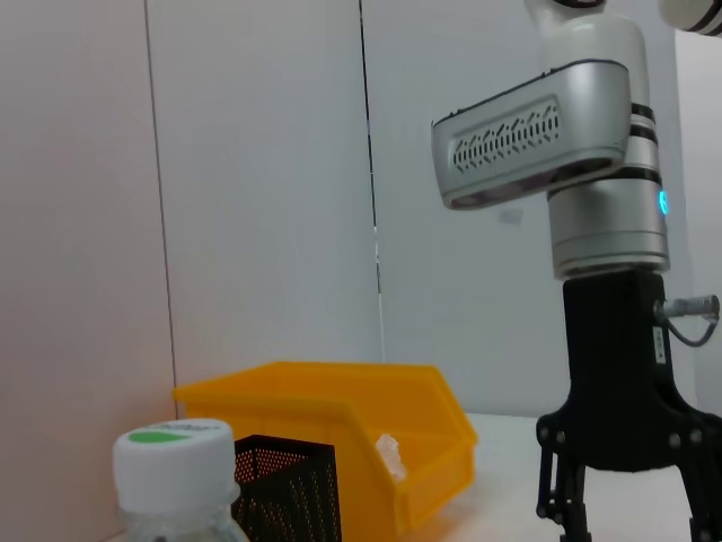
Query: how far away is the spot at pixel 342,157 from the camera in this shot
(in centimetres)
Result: 91.7 centimetres.
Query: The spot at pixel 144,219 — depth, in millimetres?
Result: 627 millimetres.
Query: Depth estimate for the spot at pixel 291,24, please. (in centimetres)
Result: 83.3 centimetres.
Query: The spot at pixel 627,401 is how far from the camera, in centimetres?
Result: 35.6 centimetres.
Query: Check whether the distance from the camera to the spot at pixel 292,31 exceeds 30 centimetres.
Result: Yes.
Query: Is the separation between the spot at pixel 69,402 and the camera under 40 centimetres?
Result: No.
